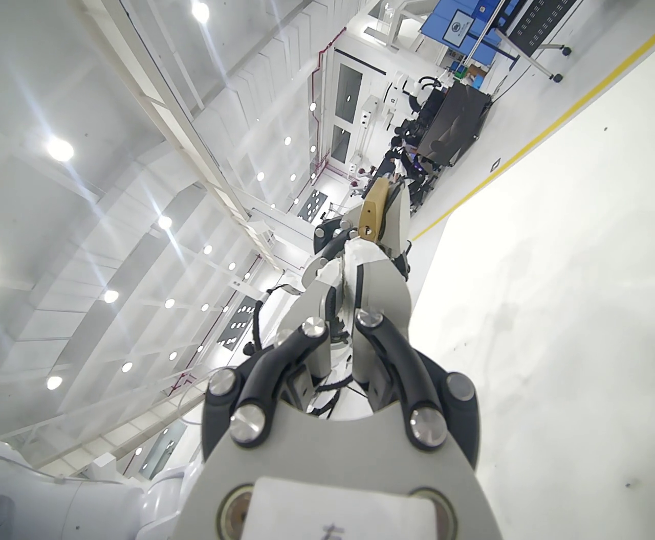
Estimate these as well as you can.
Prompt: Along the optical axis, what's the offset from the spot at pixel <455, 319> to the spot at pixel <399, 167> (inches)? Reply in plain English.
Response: How much farther the spot at pixel <399, 167> is than the spot at pixel <455, 319> from the camera: 159.4 in.

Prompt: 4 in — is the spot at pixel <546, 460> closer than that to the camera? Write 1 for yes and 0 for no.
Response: 0

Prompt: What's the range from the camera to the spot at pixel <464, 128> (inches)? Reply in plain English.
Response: From where the picture was taken, the spot at pixel <464, 128> is about 124.7 in away.

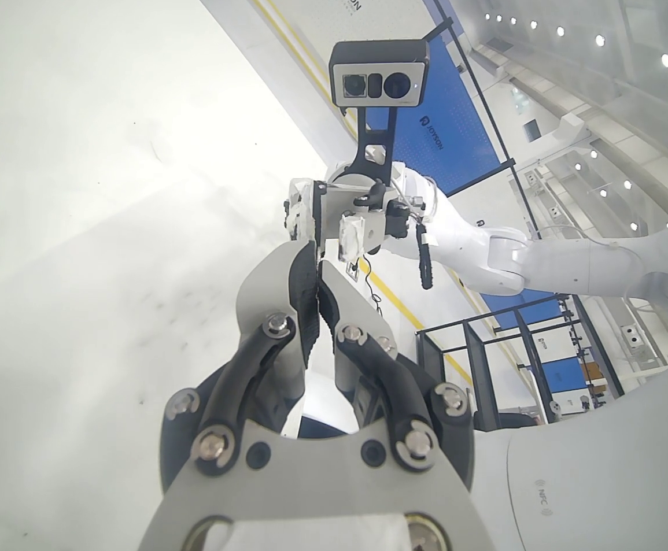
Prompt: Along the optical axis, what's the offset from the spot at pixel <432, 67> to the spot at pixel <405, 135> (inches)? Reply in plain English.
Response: How much farther the spot at pixel <405, 135> is than the spot at pixel <432, 67> from the camera: 20.1 in.

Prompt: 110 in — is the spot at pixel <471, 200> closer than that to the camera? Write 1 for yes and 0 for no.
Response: 0

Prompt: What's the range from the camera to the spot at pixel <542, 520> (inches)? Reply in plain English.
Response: From where the picture was taken, the spot at pixel <542, 520> is about 12.2 in away.

